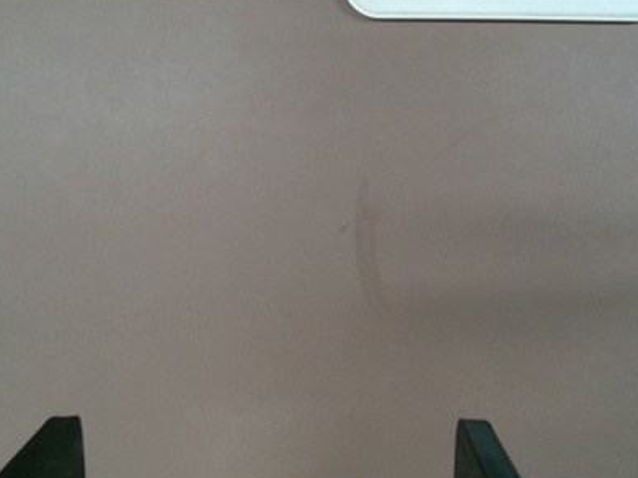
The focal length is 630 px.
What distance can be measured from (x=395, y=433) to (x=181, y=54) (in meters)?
0.423

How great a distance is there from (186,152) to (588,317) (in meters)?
0.421

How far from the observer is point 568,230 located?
2.006ft

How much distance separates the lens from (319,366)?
62.7cm

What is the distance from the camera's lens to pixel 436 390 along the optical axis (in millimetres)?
632

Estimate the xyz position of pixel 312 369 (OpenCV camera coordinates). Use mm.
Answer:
(-7, 128, 628)

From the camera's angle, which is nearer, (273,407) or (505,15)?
(505,15)

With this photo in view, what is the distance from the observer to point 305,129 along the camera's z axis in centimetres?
59.5

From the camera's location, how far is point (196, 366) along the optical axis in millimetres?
625

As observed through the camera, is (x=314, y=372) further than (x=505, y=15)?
Yes

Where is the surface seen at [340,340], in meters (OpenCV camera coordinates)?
(0.021, 0.099, 0.624)

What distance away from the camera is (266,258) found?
611mm

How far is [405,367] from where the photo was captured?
629 mm

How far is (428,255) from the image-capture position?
2.012ft

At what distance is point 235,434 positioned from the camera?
0.636 metres

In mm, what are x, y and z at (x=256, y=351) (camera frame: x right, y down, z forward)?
(-61, 110, 624)

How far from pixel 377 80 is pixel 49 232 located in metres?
0.346

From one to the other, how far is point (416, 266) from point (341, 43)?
0.734ft

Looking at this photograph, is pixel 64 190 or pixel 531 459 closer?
pixel 64 190

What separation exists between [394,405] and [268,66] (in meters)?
0.352

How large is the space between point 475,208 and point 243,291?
0.237 meters
